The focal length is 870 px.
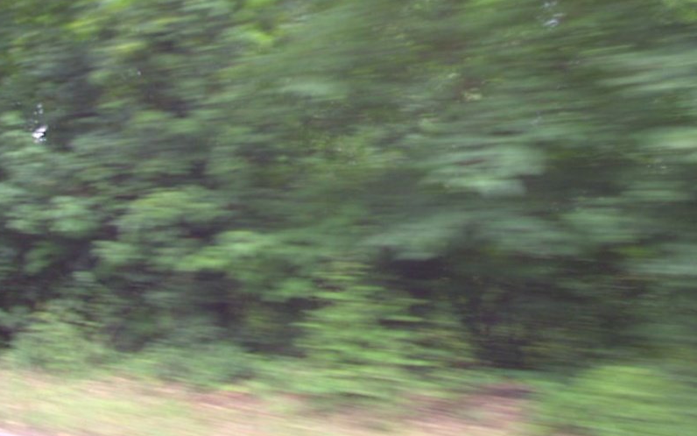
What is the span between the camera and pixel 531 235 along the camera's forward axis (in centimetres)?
654

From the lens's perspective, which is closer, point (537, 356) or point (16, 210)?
point (537, 356)

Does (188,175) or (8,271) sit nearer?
(188,175)

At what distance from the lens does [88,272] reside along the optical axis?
9326 mm

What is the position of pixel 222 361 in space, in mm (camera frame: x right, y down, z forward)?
(-1170, 1292, 8039)

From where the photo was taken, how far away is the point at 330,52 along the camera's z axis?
286 inches

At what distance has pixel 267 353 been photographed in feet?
28.7

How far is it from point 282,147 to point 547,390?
3.29m

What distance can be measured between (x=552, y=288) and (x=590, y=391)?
2.84 feet

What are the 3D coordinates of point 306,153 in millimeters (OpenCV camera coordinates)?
(-528, -745, 10507)

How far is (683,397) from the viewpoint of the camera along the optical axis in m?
5.93

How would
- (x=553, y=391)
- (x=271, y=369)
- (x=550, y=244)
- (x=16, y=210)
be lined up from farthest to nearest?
(x=16, y=210) → (x=271, y=369) → (x=550, y=244) → (x=553, y=391)

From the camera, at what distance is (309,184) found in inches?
370

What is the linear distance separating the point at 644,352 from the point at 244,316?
3.47 m

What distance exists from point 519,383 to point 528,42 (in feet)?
9.63

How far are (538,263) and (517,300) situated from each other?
107 centimetres

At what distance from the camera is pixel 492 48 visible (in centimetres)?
878

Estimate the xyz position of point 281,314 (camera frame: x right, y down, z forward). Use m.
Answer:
(-0.77, 1.06, 9.83)

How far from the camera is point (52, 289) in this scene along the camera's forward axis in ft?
33.2

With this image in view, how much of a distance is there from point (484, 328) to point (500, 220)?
6.13 ft

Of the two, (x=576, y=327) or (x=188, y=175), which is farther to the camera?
(x=188, y=175)

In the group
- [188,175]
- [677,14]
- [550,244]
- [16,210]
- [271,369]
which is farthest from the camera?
[16,210]

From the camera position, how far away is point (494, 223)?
7.47 meters
